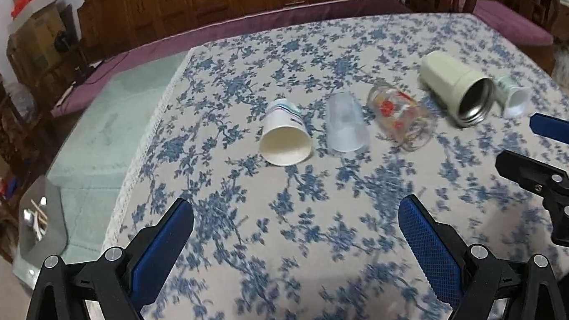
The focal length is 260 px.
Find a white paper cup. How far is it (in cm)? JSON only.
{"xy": [286, 139], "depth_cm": 33.8}
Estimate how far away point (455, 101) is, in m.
0.33
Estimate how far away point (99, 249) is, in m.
0.28
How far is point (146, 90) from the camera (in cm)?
62.2
